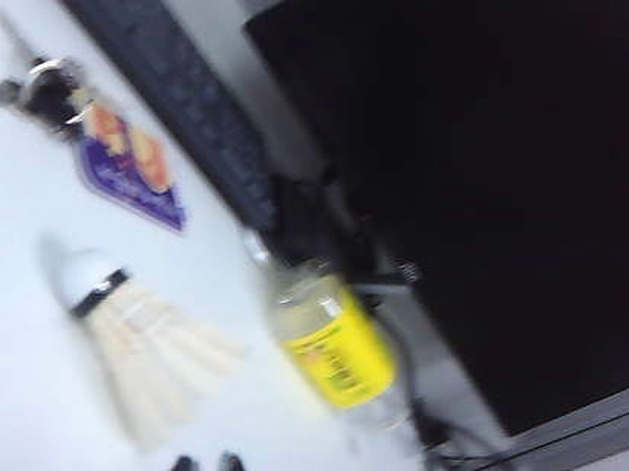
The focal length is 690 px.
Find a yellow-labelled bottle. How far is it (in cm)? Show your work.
Location: (323, 326)
Endpoints: (304, 375), (374, 326)
Span in pixels = sqrt((374 - 304)^2 + (375 - 326)^2) = 85 px
Actual span ≈ 6.6 cm
Depth = focal length * actual span / span in pixels = 690 * 6.6 / 85 = 53.6 cm
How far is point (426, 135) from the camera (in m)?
0.552
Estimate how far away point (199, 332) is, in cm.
29.2
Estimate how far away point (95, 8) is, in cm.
43.0
